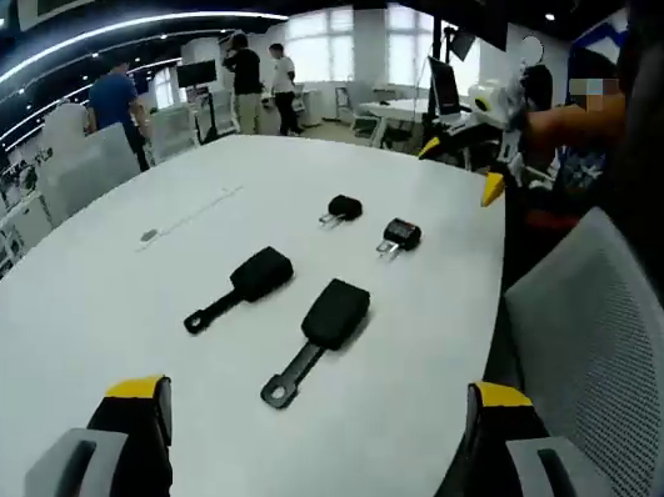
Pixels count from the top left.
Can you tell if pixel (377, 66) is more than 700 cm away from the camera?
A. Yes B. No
B
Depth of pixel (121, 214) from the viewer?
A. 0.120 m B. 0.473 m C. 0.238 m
B
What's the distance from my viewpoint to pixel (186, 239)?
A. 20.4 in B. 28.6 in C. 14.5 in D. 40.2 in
C
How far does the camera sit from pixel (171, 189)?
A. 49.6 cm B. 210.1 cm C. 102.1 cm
A
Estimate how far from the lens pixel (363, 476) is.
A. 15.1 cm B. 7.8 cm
A
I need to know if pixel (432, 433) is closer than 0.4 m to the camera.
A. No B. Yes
B
